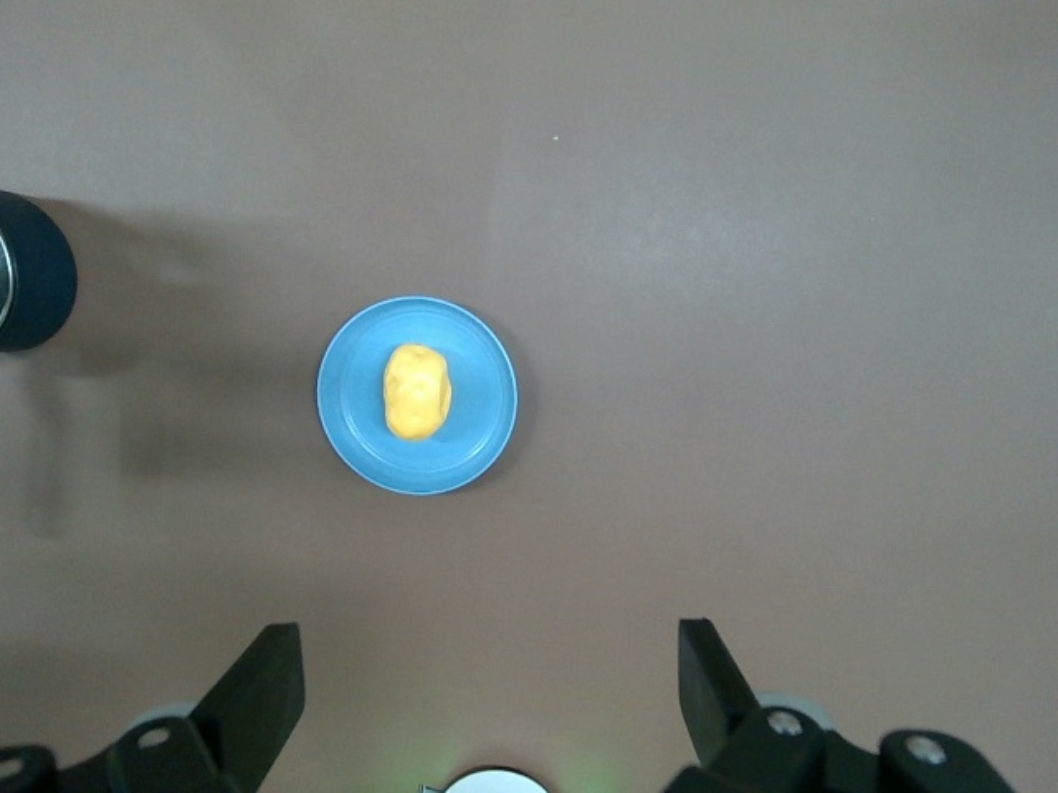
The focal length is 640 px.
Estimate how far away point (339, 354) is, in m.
0.630
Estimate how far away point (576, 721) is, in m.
0.703
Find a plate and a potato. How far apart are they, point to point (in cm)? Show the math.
Plate: pixel (490, 413), depth ≈ 64.3 cm
Potato: pixel (417, 390), depth ≈ 59.3 cm
Gap in the image plane ≈ 6.8 cm
Depth gap = 64.3 - 59.3 = 5.0 cm
Total distance = √(gap in the image plane² + depth gap²) = √(6.8² + 5.0²) = 8.4 cm
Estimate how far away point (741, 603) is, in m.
0.676
